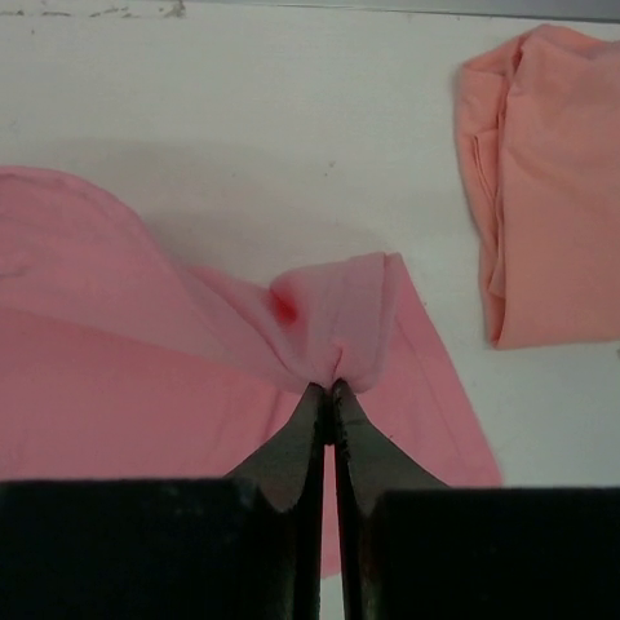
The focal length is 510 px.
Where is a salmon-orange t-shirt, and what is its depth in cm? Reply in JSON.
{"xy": [597, 181], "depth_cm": 35.2}
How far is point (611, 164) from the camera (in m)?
0.35
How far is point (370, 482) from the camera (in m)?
0.08
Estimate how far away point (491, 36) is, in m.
0.38
